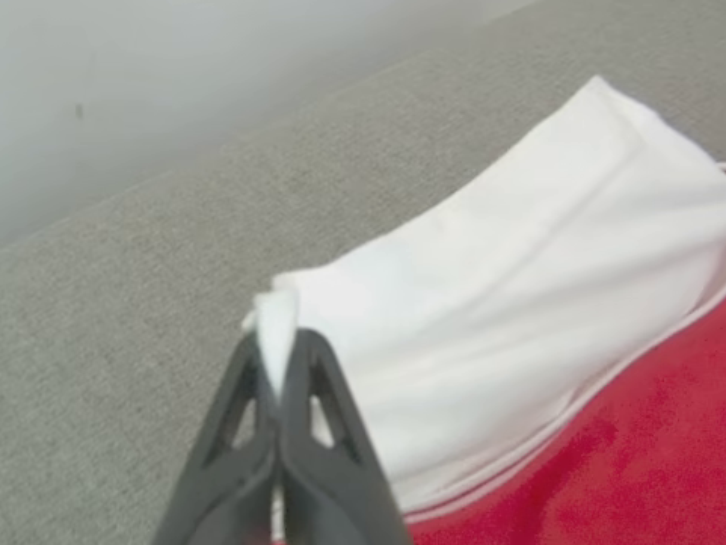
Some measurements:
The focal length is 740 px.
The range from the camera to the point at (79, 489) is 20 cm.
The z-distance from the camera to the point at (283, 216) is 29 cm.
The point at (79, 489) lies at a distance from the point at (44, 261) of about 10 cm.
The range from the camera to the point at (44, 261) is 26 cm.
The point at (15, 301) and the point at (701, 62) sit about 38 cm from each other.
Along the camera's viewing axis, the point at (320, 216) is 30 cm out.
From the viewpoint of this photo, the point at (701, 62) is 43 cm away.
